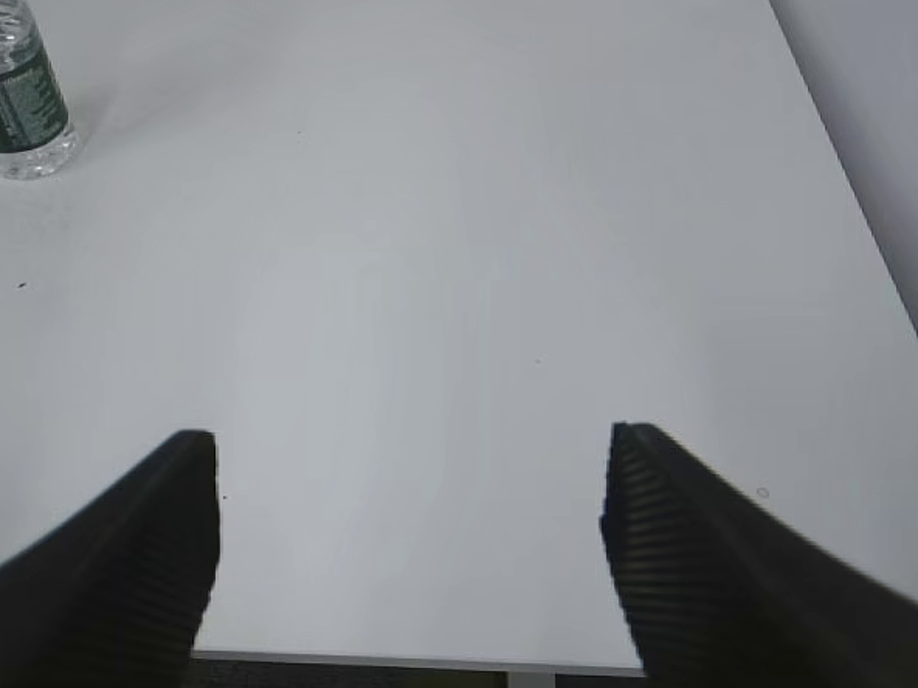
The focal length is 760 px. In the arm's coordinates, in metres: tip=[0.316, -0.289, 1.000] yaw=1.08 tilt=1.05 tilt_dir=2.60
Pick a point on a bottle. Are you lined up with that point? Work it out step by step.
Bottle: at (3, 84)
Going straight down, the gripper lands: below the image
Error right in the image ≈ -0.203 m
Error up in the image ≈ 0.305 m
Image right, in the arm's axes = (cos(yaw), sin(yaw)) = (cos(1.08), sin(1.08)) = (0.471, 0.882)
Image up, in the arm's axes = (-sin(yaw), cos(yaw)) = (-0.882, 0.471)
Move = error right × image right + error up × image up = -0.203 × (0.471, 0.882) + 0.305 × (-0.882, 0.471) = (-0.365, -0.035) m
Goal = tip + move = (0.316, -0.289) + (-0.365, -0.035) = (-0.049, -0.324) m
Length of the move = √((-0.365)² + (-0.035)²) = 0.367 m
Lined up (within 0.02 m)? 0.367 ≥ 0.02, so no
